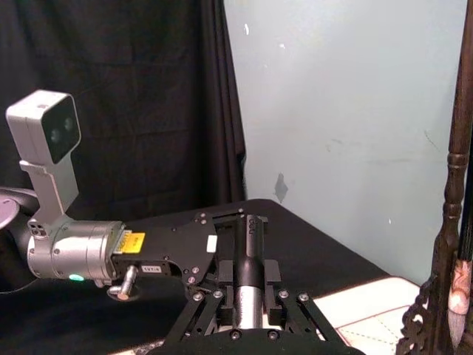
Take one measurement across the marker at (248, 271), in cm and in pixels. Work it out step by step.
True size ≈ 1.7 cm
Edges: (233, 271), (264, 271)
Apparent size = 264 - 233 = 31 px
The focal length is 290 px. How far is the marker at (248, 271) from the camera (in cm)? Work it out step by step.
Depth = focal length × true size / apparent size = 290 × 1.7 / 31 = 15.9 cm
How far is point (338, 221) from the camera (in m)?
0.527
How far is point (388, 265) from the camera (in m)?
0.436
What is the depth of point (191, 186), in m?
0.878
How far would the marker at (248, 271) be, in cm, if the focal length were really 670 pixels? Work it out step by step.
Depth = focal length × true size / apparent size = 670 × 1.7 / 31 = 36.7 cm
